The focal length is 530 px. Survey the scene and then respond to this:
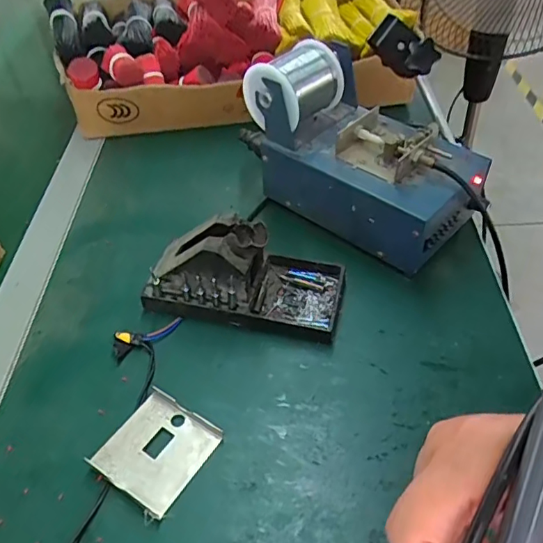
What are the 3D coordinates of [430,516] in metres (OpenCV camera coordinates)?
(0.052, 0.080, 0.172)

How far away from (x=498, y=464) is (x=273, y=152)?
39.7cm

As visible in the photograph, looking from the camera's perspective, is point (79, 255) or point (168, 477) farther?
point (79, 255)

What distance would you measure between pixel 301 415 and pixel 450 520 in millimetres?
215

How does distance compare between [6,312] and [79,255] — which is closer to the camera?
[6,312]

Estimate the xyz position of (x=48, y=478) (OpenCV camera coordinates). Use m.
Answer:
(-0.149, 0.138, 0.354)

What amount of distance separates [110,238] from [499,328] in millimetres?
375

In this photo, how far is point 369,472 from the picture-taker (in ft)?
1.160

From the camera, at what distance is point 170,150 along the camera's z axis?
2.059ft

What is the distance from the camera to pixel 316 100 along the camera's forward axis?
528 millimetres

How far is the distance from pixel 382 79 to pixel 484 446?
2.113 feet

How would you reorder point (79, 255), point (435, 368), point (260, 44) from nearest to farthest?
point (435, 368), point (79, 255), point (260, 44)

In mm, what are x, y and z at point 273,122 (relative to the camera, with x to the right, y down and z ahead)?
(2, -141, 504)

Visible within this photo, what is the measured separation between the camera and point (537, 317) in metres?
1.554

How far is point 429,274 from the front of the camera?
0.470 m

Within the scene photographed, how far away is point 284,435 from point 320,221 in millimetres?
224

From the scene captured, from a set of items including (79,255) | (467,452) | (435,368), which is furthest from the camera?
(79,255)

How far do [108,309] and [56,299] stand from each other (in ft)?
0.162

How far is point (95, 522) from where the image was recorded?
333 mm

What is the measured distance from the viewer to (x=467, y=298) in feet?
1.498

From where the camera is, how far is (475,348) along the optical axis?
0.419m

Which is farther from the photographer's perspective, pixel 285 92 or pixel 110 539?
pixel 285 92

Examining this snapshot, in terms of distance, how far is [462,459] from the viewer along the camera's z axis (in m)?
0.180
